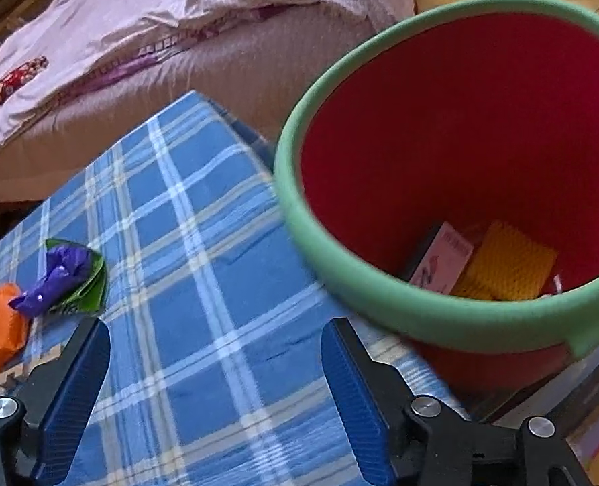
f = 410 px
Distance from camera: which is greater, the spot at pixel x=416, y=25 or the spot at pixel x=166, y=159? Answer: spot at pixel x=166, y=159
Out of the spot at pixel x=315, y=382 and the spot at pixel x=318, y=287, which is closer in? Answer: spot at pixel x=315, y=382
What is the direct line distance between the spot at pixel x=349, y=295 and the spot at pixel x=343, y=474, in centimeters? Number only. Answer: 7.7
